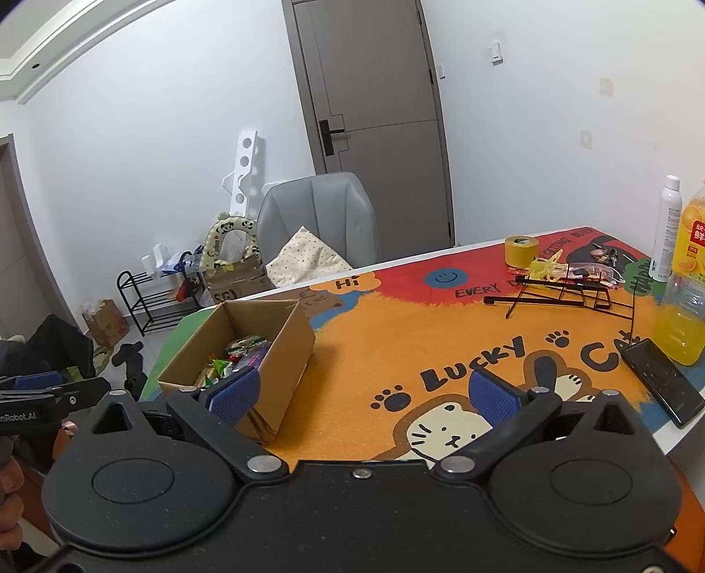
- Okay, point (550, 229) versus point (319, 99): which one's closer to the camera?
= point (550, 229)
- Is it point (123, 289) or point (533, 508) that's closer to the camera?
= point (533, 508)
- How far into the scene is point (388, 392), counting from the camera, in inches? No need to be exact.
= 17
